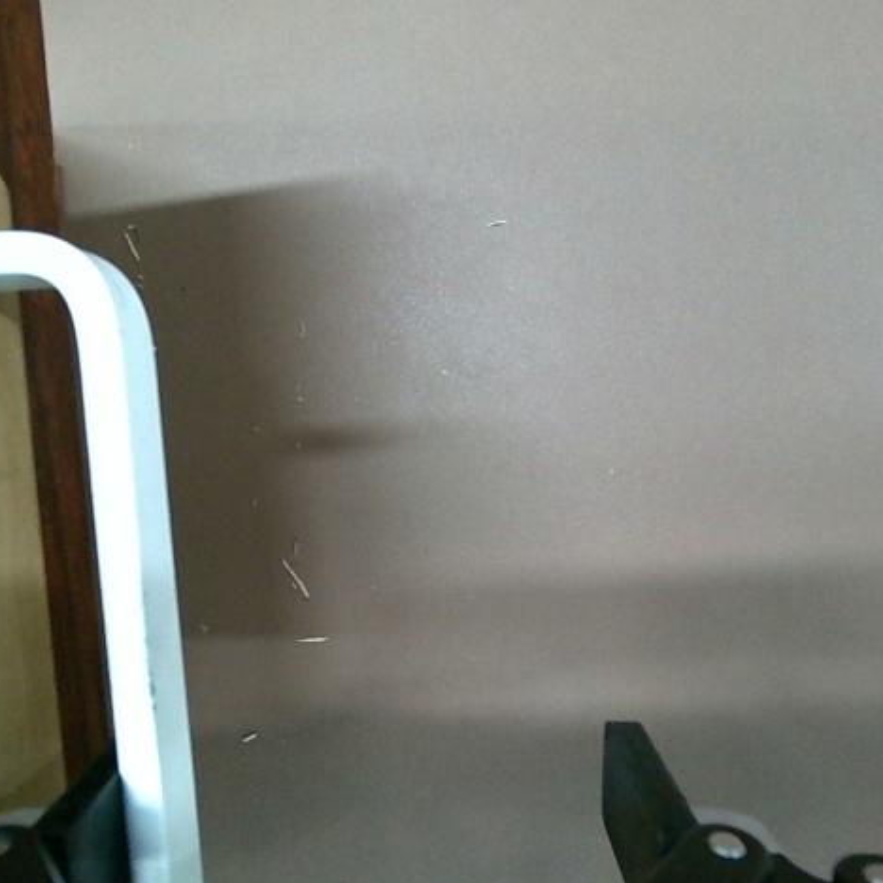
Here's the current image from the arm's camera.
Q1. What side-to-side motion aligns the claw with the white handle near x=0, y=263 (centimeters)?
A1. left: 7 cm

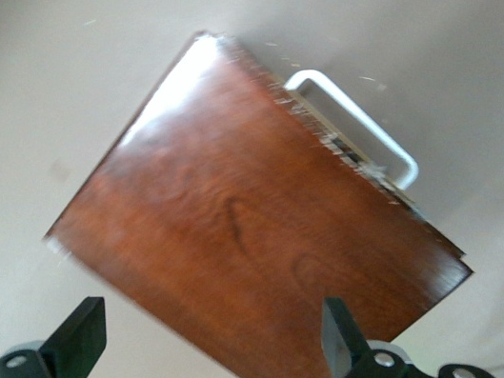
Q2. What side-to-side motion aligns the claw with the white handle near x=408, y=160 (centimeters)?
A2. right: 19 cm

